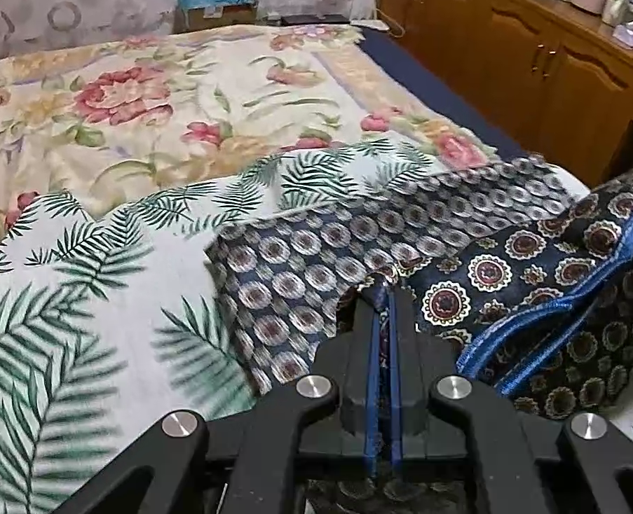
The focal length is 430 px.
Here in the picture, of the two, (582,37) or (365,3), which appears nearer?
(582,37)

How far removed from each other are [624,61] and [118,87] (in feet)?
4.623

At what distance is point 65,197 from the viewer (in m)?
0.565

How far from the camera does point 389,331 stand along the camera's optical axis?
0.333 feet

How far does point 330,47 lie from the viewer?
1.166 m

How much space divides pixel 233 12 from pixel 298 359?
1.712 meters

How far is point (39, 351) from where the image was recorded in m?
0.210

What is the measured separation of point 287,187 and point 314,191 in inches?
1.76

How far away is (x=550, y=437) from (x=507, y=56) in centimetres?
163.2

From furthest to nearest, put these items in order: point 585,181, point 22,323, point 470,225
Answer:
point 585,181
point 470,225
point 22,323

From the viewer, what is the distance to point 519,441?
0.063 metres

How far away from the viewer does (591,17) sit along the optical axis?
3.873ft

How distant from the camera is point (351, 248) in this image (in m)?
0.253

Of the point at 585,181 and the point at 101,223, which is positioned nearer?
the point at 101,223

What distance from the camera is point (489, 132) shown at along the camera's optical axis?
92.6cm

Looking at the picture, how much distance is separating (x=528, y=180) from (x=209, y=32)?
45.65 inches

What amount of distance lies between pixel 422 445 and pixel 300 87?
100.3 centimetres

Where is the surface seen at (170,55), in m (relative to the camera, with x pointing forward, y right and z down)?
(1.037, -0.414, -0.523)

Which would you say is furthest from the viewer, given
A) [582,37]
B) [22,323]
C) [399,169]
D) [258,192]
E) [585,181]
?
[585,181]

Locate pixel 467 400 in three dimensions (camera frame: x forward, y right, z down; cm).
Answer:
(7.5, 2.7, 2.8)

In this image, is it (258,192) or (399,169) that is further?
(399,169)

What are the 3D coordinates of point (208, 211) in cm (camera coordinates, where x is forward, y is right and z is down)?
(61.8, -15.9, -6.3)

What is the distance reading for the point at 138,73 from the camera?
955 millimetres
